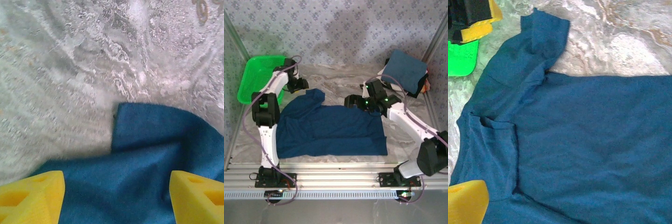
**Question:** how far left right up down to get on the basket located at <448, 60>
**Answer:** Left by 276 millimetres, up by 10 millimetres.

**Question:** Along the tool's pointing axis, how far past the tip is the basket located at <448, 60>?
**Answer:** About 340 millimetres.

